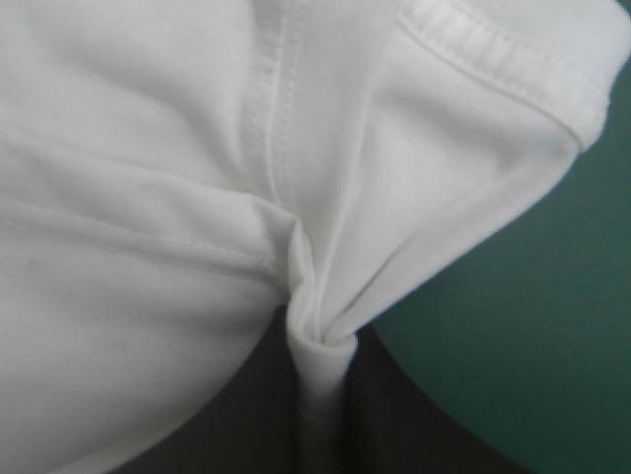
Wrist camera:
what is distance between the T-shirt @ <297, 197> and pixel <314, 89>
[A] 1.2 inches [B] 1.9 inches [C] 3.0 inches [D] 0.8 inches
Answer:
A
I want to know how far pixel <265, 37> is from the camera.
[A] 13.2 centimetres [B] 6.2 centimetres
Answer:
A
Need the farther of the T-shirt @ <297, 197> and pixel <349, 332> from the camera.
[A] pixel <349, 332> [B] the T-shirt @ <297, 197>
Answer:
B
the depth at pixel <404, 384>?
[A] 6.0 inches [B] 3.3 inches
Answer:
B
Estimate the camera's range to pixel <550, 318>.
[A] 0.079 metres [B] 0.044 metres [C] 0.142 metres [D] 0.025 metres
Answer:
C
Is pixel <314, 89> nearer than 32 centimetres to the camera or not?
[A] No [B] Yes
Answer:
B
